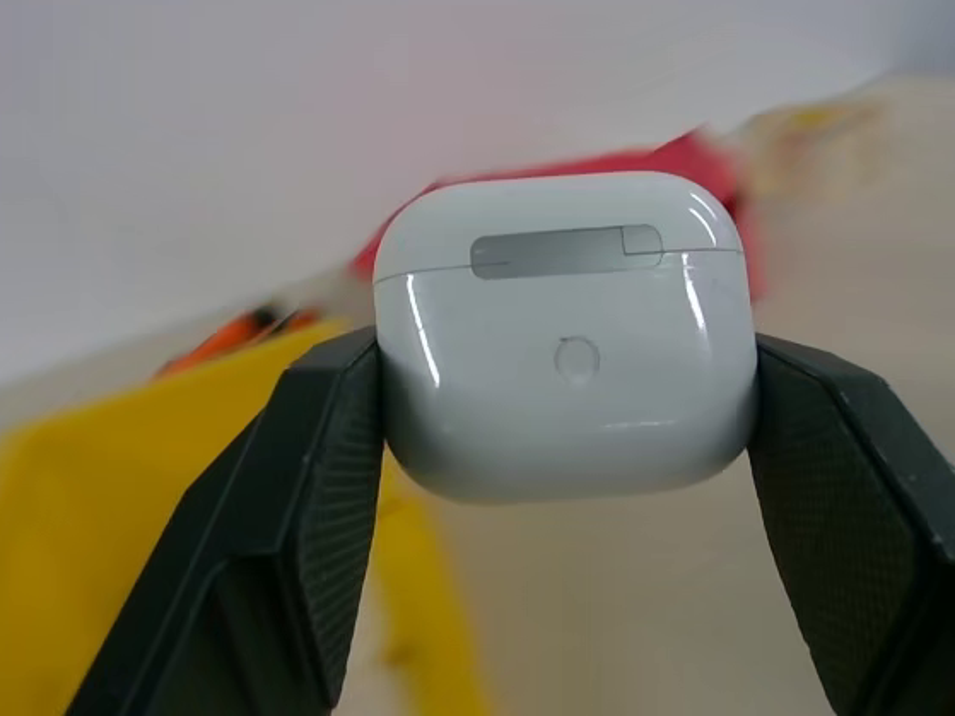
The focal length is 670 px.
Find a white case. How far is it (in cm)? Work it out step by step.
Location: (564, 334)
Edges: (381, 348), (753, 326)
Span in pixels = √((753 − 381)² + (348 − 326)²) = 373 px
Actual span ≈ 5.1 cm
Distance from the camera = focal length × actual span / span in pixels = 670 × 5.1 / 373 = 9.2 cm
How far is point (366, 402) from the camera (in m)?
0.086
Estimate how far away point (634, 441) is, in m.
0.087
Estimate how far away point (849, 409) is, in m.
0.070
